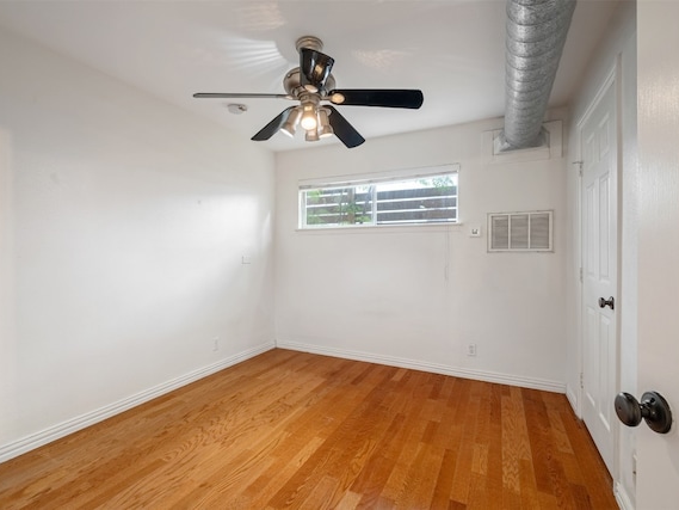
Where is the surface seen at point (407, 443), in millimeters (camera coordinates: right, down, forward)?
(438, 1225, 2150)

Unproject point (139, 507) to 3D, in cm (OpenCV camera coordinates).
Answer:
(-98, 123, 157)

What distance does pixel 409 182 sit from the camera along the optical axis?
3.63 metres

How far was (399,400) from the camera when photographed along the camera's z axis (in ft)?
9.07

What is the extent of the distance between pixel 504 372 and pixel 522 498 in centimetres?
160

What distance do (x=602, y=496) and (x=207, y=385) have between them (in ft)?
9.42

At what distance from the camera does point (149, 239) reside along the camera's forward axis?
270cm

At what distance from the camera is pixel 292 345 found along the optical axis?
4136 mm

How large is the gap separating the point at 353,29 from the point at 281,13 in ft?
1.40

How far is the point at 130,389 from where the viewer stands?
2.57 meters

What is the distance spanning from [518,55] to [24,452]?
3.62 meters

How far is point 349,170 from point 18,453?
3.56m

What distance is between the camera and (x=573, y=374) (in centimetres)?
267

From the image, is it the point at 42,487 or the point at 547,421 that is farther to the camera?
the point at 547,421

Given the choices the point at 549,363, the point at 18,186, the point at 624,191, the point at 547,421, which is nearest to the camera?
the point at 624,191

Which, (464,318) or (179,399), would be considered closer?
(179,399)

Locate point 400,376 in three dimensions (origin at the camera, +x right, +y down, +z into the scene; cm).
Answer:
(60, 121, 329)

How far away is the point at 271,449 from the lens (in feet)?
6.75

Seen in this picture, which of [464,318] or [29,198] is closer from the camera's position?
[29,198]

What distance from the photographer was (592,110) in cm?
218

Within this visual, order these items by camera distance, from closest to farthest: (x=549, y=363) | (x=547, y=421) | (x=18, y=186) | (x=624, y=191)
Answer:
1. (x=624, y=191)
2. (x=18, y=186)
3. (x=547, y=421)
4. (x=549, y=363)

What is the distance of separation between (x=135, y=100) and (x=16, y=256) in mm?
1447

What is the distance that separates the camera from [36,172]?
2.01 m
